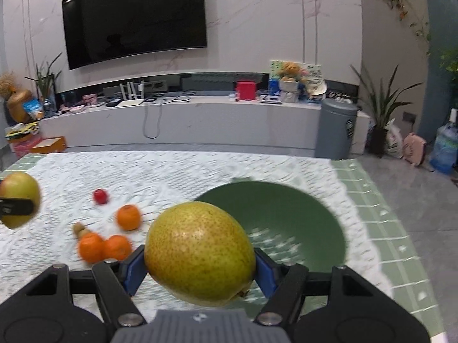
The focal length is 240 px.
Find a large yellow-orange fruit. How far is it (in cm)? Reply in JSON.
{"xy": [18, 185], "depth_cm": 20.9}
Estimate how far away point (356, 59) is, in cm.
131.4
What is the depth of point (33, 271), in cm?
30.3
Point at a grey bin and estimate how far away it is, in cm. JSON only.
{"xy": [337, 119], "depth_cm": 118.7}
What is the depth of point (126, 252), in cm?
30.8
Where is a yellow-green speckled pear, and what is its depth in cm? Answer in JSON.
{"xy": [198, 251], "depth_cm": 10.7}
